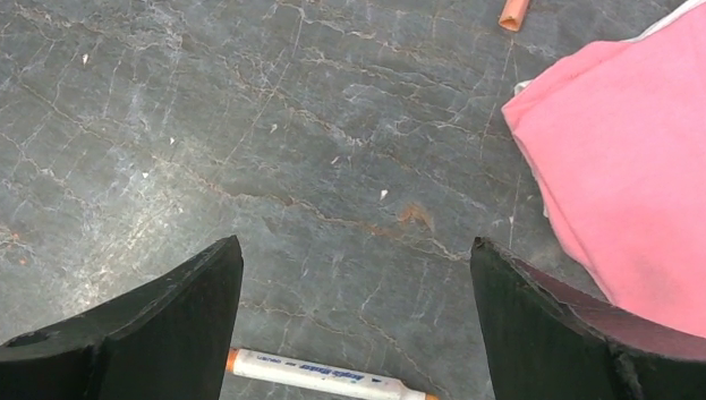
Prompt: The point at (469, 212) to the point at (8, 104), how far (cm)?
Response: 26.9 cm

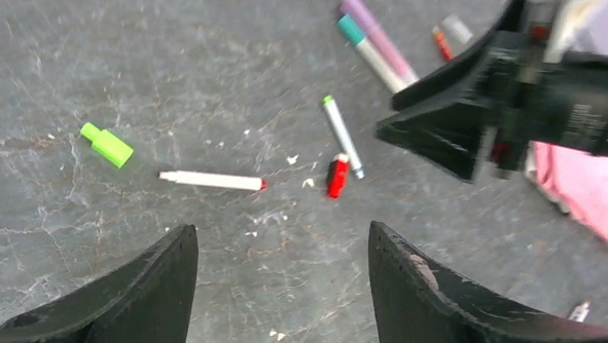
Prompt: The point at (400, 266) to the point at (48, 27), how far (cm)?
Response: 30.6 cm

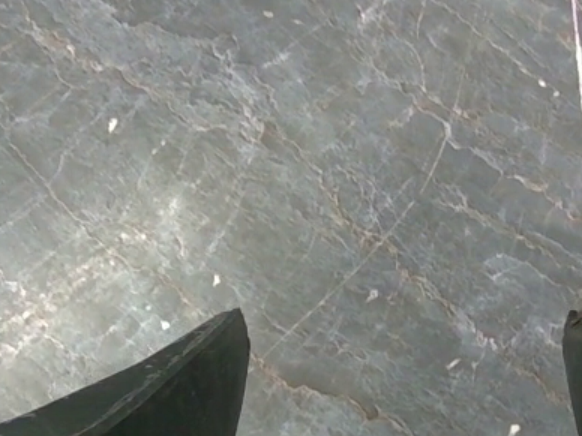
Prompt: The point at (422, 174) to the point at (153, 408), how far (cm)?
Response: 17.4 cm

